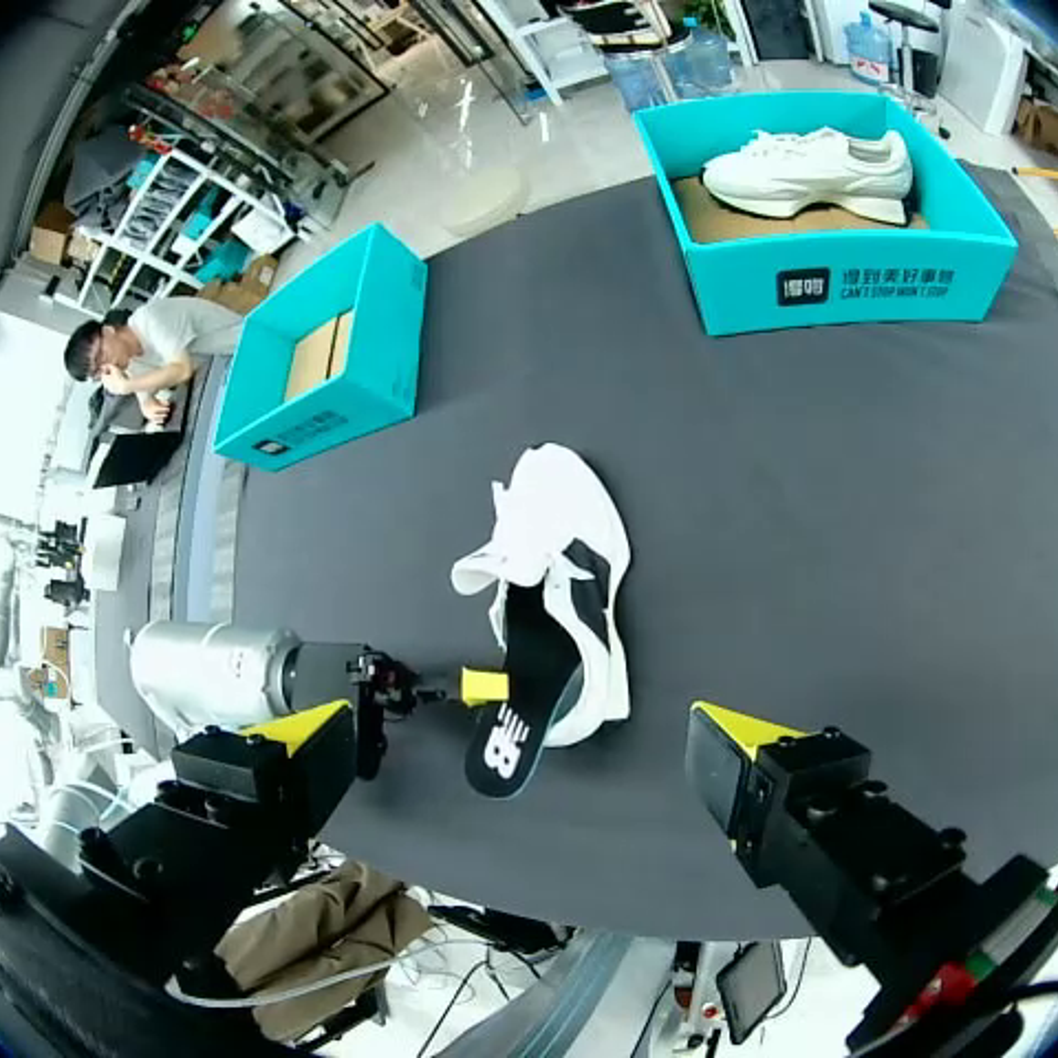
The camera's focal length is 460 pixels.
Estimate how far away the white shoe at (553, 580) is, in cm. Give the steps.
Actual span ≈ 25.2 cm
Edge pixels: (498, 482), (628, 712)
Apparent span = √((628 - 498)² + (712 - 482)²) = 264 px
Depth = focal length · actual span / apparent span = 460 · 25.2 / 264 = 43.9 cm
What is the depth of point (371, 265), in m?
0.548
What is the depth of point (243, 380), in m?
0.716
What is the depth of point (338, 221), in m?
2.500
